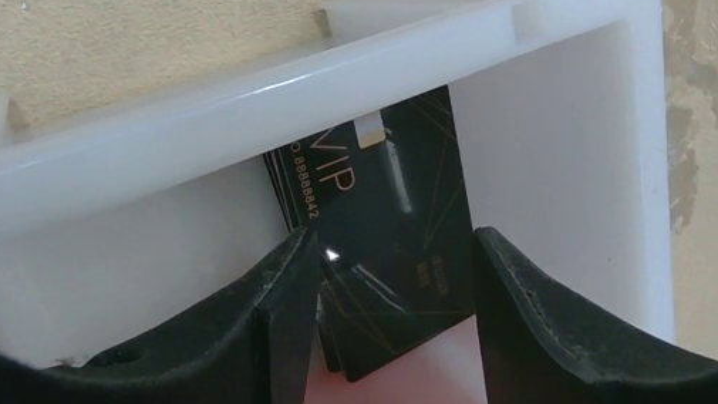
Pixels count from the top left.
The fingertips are 0.04m off the table.
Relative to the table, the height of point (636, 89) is 0.08m.
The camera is 0.16m above the table.
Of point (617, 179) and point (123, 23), point (617, 179) is higher.
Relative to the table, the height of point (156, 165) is 0.08m.
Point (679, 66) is 0.00m above the table.
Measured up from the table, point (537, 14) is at 0.08m.
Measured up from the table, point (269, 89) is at 0.08m.
